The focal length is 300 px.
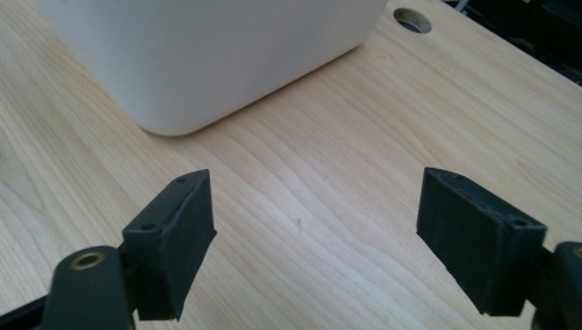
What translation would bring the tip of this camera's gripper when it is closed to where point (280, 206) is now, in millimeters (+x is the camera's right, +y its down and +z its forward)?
(-15, 21, 81)

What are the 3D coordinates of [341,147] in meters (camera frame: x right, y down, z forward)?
(0.039, -0.013, 0.230)

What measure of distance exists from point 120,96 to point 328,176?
141 millimetres

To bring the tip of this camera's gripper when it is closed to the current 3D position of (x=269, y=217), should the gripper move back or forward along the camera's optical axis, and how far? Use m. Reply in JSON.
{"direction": "forward", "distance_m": 0.076}

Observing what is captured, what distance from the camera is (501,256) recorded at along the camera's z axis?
0.219 ft

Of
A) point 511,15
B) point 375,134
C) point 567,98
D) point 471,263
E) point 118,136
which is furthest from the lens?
point 511,15

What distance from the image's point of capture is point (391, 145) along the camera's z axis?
0.793 feet

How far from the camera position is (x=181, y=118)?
181 mm

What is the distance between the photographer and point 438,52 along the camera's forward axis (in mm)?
327

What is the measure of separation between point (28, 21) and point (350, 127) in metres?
0.266

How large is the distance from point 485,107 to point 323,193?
0.206 meters

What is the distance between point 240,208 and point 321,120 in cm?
10.0

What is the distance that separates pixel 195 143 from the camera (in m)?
0.205

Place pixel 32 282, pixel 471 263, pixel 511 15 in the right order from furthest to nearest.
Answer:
pixel 511 15
pixel 32 282
pixel 471 263

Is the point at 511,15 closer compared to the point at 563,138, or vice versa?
the point at 563,138

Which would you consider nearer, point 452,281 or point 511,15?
point 452,281

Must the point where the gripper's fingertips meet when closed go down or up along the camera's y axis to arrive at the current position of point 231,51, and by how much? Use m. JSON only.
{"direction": "up", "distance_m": 0.068}

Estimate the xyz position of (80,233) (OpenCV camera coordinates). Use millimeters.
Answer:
(-115, 37, 162)

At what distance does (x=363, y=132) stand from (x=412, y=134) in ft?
0.151

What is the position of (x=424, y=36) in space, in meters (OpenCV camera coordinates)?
(0.154, -0.147, 0.339)

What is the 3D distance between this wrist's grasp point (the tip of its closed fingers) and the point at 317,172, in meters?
0.101

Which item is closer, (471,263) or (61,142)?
(471,263)

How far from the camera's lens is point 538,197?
245mm

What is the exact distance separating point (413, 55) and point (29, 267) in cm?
35.2

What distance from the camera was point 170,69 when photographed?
147 millimetres

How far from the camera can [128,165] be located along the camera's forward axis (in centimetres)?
18.7

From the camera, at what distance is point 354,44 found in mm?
275
